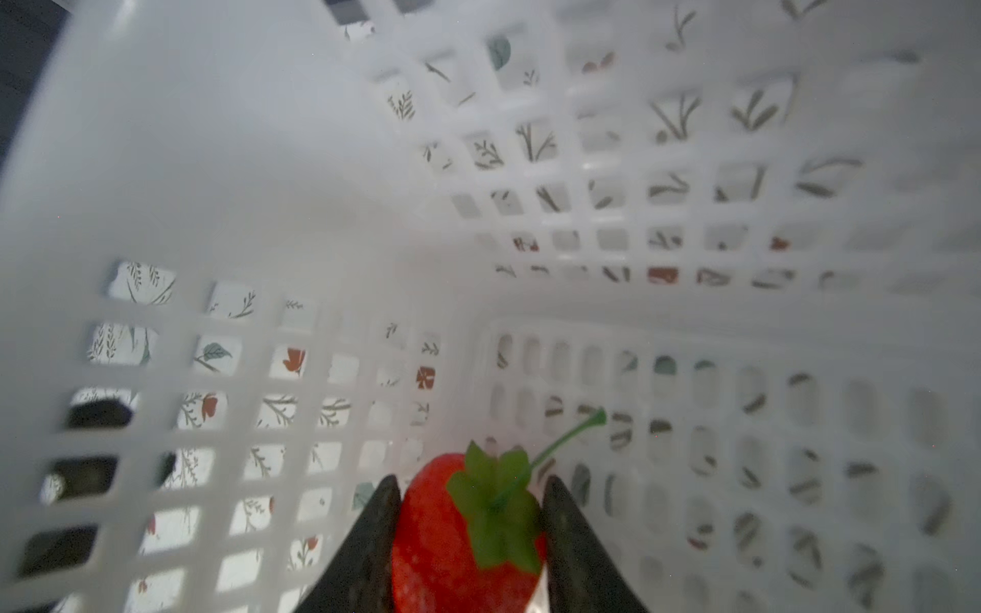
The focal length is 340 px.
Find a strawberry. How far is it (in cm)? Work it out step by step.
Location: (468, 547)
Opposite edges: (416, 475), (541, 528)
Apparent span = sqrt((541 - 416)**2 + (528 - 475)**2) = 136 px
Physical span ~ 3.1 cm
Distance = focal length * physical span / apparent span = 340 * 3.1 / 136 = 7.8 cm
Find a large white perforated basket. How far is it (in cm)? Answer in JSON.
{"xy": [730, 188], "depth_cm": 5.8}
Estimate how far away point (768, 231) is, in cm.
6.2
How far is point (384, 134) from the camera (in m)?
0.07
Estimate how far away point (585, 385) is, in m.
0.10
